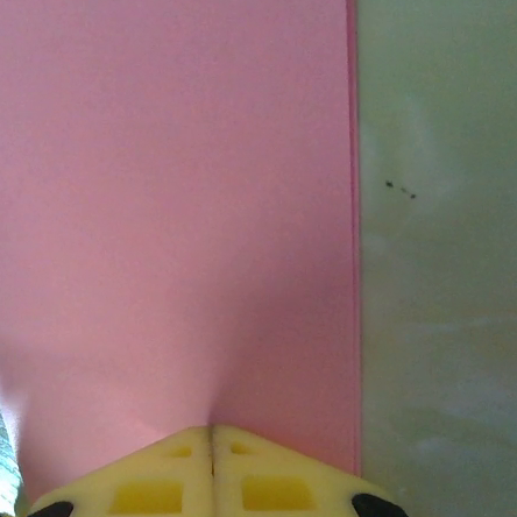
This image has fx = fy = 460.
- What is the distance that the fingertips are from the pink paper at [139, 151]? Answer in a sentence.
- Right now, the pink paper is 6.0 centimetres from the gripper tips.
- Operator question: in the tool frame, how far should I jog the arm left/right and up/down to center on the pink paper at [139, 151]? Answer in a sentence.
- The alignment correction needed for the pink paper at [139, 151] in the end effector's frame is 1.3 centimetres to the left and 5.7 centimetres up.
